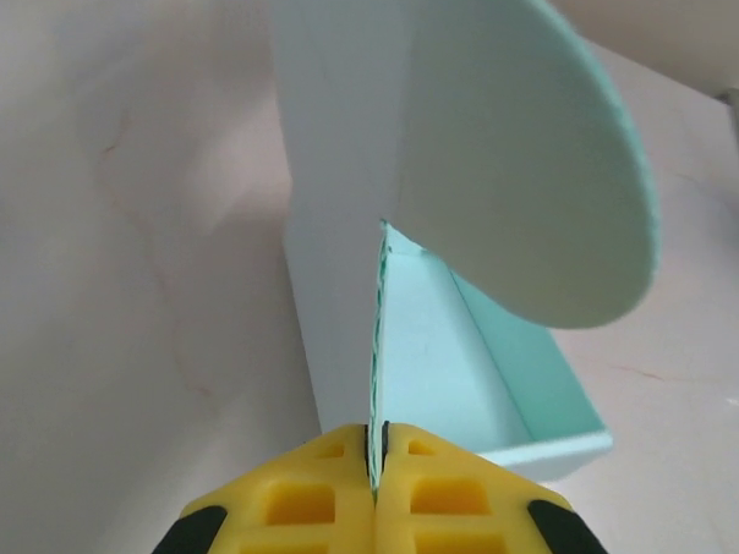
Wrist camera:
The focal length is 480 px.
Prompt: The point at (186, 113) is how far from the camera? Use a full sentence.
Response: The distance between the lens and the point at (186, 113) is 314 millimetres.

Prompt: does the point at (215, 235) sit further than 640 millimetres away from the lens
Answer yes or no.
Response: no

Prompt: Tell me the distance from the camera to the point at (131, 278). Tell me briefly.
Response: The point at (131, 278) is at a depth of 239 millimetres.

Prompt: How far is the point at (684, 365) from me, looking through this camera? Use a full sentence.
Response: From where the picture was taken, the point at (684, 365) is about 307 millimetres away.

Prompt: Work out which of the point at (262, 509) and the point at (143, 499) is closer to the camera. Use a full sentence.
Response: The nearer to the camera, of the point at (262, 509) and the point at (143, 499), is the point at (262, 509).

